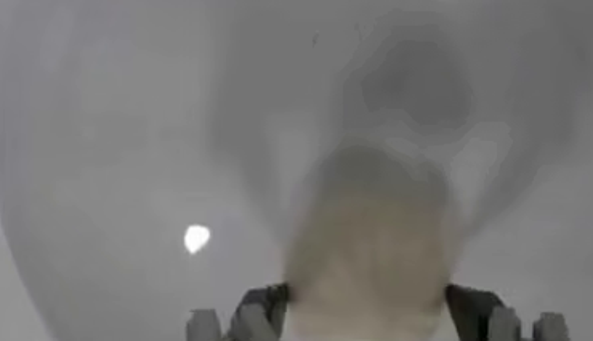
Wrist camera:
**Question:** Camera-to-spot at pixel (287, 250) range? A rough figure will do. Write numbers in words.
**Answer:** twenty-five centimetres

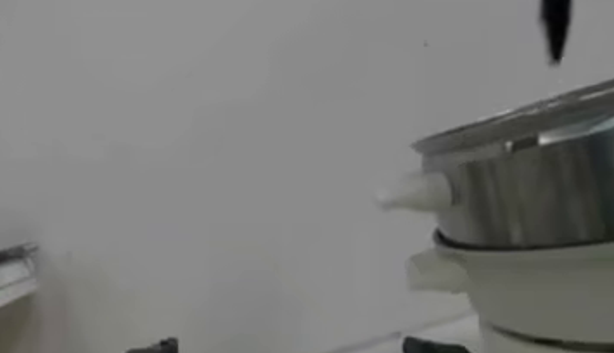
**Question:** Camera-to-spot at pixel (386, 115) range? A rough figure will do. Write numbers in words.
**Answer:** sixty-nine centimetres

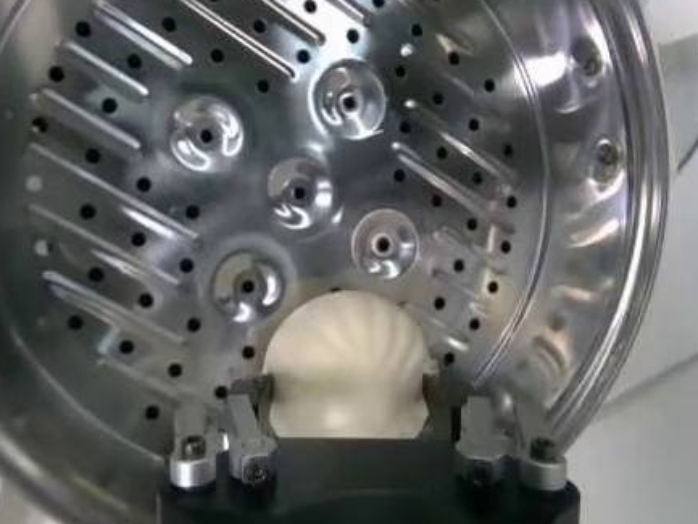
**Question:** Camera-to-spot at pixel (366, 55) range? A rough figure will do. Write numbers in words.
**Answer:** twenty-six centimetres

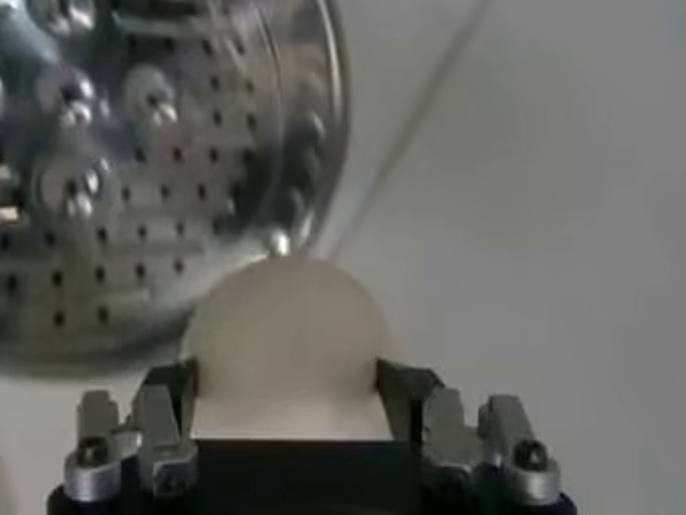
**Question:** Camera-to-baozi located at (283, 332) range? A rough figure will do. Write numbers in words.
**Answer:** twenty-three centimetres

